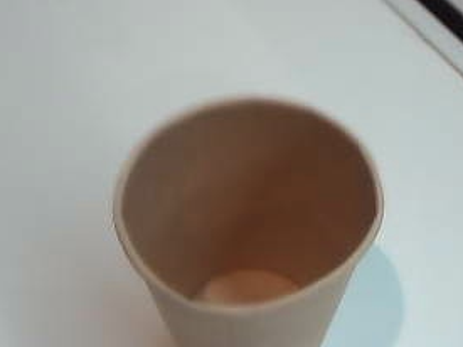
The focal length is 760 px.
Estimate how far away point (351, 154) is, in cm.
22.7
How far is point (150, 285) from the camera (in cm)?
19.8
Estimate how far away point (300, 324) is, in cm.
21.0
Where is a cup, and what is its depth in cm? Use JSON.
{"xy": [251, 204], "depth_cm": 26.6}
